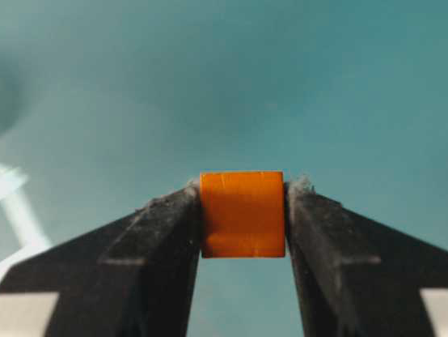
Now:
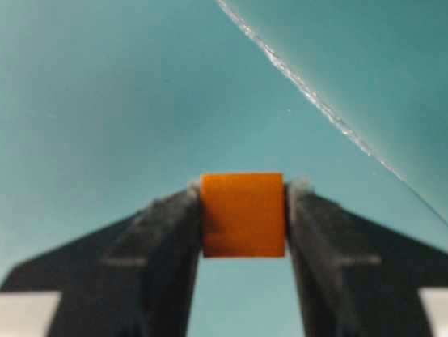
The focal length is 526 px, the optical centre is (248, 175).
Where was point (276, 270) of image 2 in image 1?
[442, 217]
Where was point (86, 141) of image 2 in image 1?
[270, 61]
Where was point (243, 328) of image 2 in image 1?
hidden
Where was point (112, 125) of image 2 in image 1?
[298, 50]
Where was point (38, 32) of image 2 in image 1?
out of view
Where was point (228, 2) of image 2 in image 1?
out of view
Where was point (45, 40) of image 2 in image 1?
out of view
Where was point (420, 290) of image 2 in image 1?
on the gripper
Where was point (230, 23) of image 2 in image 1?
out of view
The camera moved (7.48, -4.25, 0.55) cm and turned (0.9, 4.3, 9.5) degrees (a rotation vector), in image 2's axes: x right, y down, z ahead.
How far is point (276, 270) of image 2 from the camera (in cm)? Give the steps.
Match in image 1: (442, 217)
Lens distortion: small
With the camera's turn undone = (442, 217) rotated by (-0.9, -4.3, -9.5) degrees = (403, 196)
Parallax in x = 403 − 276 = 127 px
Pixels from centre = 403 − 248 = 155 px
Depth = (focal length × move right − pixels from centre × move ahead) ÷ parallax = (526 × 7.48 − 155 × 0.55) ÷ 127 = (3934.48 − 85.25) ÷ 127 = 3849.23 ÷ 127 = 30.3 cm
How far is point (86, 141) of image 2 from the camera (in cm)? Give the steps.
Match in image 1: (270, 61)
Lens distortion: small
With the camera's turn undone = (270, 61) rotated by (-0.9, -4.3, -9.5) degrees = (212, 71)
Parallax in x = 212 − 86 = 126 px
Pixels from centre = 212 − 248 = -36 px
Depth = (focal length × move right − pixels from centre × move ahead) ÷ parallax = (526 × 7.48 − (-36) × 0.55) ÷ 126 = (3934.48 − (-19.8)) ÷ 126 = 3954.28 ÷ 126 = 31.4 cm
